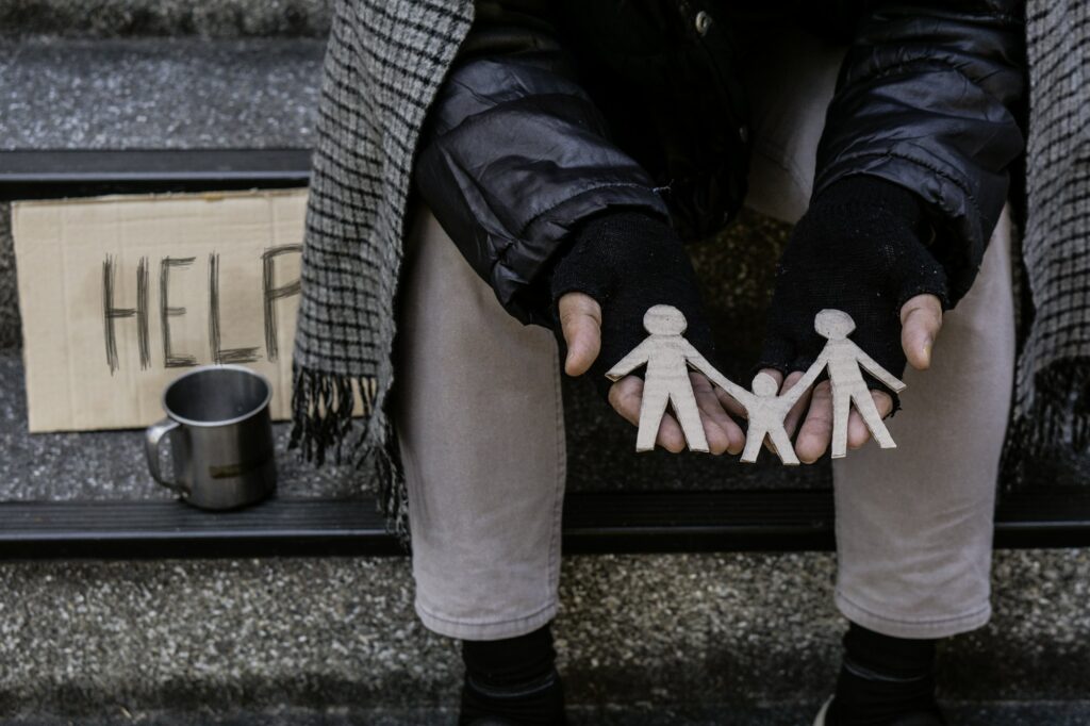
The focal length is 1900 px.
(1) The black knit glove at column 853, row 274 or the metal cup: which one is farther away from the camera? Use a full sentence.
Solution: In terms of distance to the camera, between the black knit glove at column 853, row 274 and the metal cup the larger belongs to the metal cup.
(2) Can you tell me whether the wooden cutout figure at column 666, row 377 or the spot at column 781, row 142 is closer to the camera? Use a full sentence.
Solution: Comparing how far the wooden cutout figure at column 666, row 377 and the spot at column 781, row 142 are from the camera, the nearer is the wooden cutout figure at column 666, row 377.
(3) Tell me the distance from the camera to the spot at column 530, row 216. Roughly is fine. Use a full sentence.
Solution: From where the picture was taken, the spot at column 530, row 216 is about 110 cm away.
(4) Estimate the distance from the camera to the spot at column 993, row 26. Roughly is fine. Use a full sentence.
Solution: The camera depth at the spot at column 993, row 26 is 120 cm.
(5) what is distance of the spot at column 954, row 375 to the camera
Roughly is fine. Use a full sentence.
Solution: The z-distance from the camera to the spot at column 954, row 375 is 122 cm.
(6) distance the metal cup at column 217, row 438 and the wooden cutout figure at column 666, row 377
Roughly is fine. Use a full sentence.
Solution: As the crow flies, the metal cup at column 217, row 438 to the wooden cutout figure at column 666, row 377 is 47 cm.
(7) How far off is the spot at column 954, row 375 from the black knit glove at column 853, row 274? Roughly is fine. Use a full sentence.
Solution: Between the black knit glove at column 853, row 274 and the spot at column 954, row 375, the distance is 16 cm.
